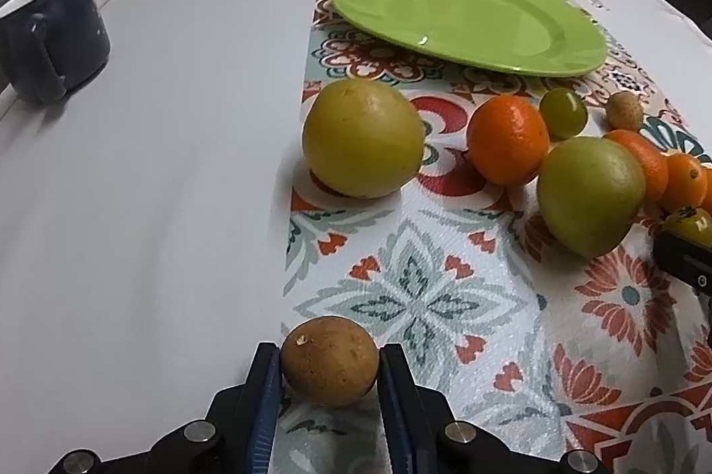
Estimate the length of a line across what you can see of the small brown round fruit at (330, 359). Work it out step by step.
True size: about 2.4 cm
Edge pixels: (306, 397), (355, 322)
Apparent size = sqrt((355 - 306)^2 + (397 - 322)^2) = 90 px
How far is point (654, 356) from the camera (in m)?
0.126
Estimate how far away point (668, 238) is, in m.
0.138
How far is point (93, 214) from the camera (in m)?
0.180
